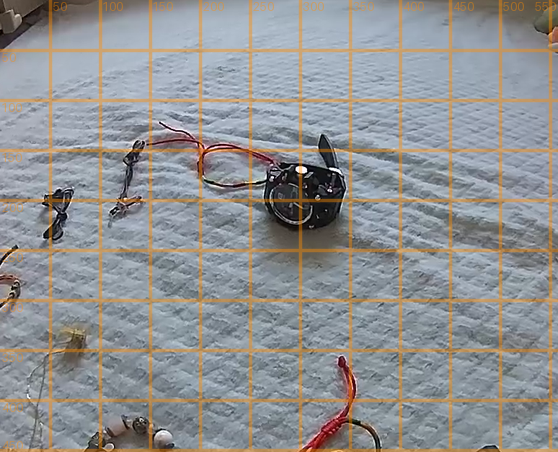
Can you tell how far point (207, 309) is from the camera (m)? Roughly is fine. 0.31 meters
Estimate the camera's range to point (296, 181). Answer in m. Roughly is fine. 0.36 meters
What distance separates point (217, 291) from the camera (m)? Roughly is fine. 0.32 meters
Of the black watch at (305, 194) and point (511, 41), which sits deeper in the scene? point (511, 41)
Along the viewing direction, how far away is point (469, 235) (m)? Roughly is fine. 0.38 meters
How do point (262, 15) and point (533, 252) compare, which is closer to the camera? point (533, 252)
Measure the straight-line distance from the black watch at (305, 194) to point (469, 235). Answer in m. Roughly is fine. 0.15 meters
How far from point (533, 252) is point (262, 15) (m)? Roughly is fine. 0.74 meters
